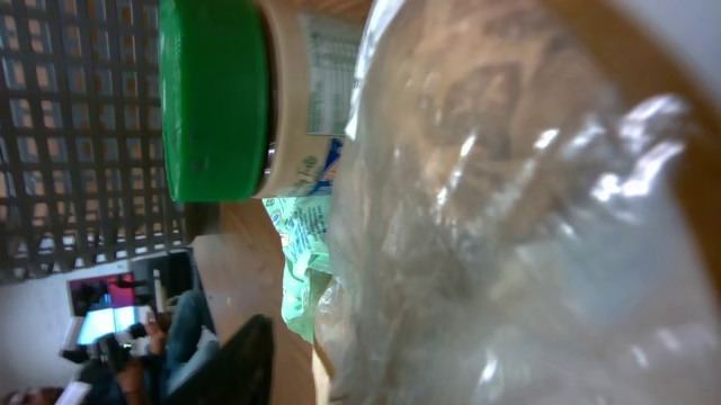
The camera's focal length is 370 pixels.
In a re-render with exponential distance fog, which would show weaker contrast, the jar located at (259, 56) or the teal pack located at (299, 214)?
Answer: the teal pack
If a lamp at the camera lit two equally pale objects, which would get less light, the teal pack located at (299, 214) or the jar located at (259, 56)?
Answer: the teal pack
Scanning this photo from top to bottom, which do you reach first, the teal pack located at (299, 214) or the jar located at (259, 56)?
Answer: the jar
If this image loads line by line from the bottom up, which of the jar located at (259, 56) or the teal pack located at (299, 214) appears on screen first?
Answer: the teal pack
